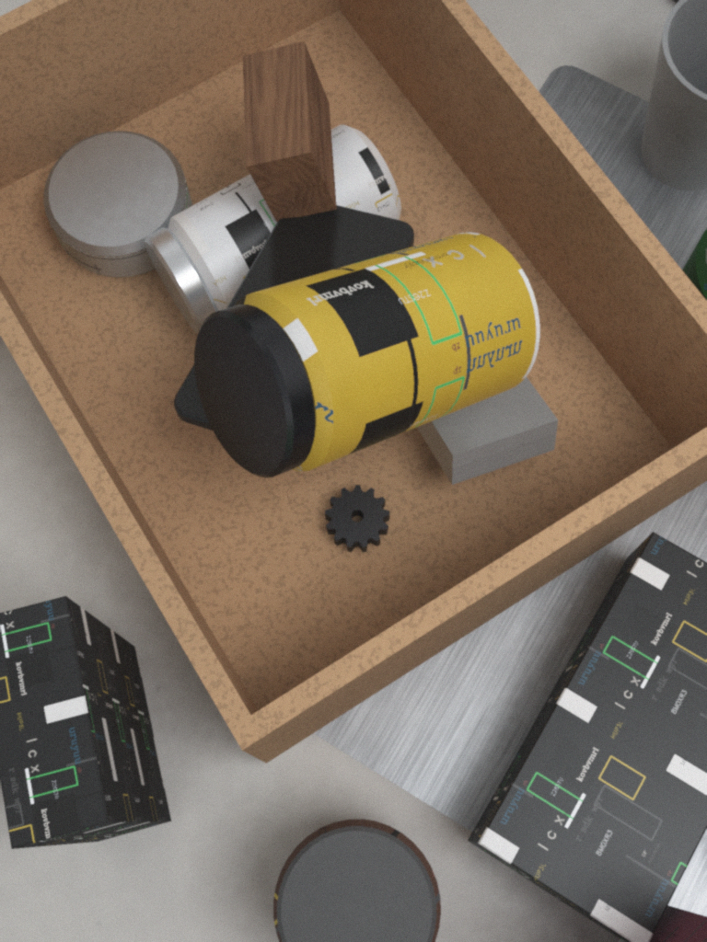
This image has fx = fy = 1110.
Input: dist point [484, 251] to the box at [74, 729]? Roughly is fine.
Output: 279 millimetres
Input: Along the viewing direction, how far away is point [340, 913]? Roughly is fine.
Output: 483 millimetres
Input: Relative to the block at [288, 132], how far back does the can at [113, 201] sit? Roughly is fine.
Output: 93 millimetres
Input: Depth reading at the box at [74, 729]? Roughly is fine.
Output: 457 millimetres
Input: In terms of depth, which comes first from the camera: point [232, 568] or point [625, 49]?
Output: point [232, 568]
